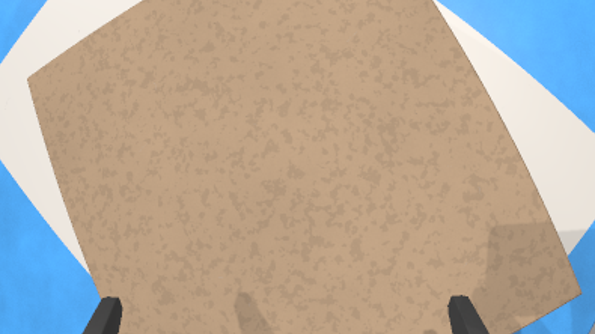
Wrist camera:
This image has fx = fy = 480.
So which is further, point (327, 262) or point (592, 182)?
point (592, 182)
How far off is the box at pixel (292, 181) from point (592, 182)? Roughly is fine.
7 inches
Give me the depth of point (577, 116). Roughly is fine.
10 inches
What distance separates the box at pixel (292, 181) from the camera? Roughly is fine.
7 inches
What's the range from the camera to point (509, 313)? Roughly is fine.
7 inches
